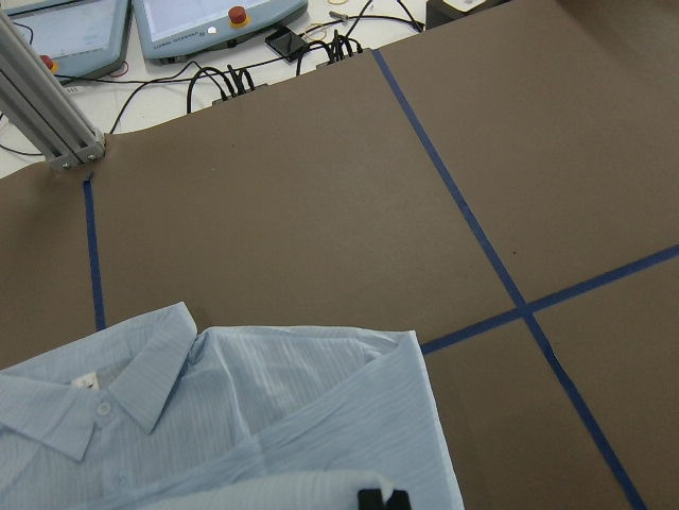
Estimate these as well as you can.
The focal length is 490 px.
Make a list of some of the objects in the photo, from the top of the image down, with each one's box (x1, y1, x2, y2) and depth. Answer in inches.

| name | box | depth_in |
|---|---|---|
| aluminum profile post | [0, 10, 105, 171] | 20.5 |
| black power adapter | [265, 27, 309, 63] | 32.5 |
| light blue shirt | [0, 304, 462, 509] | 17.9 |

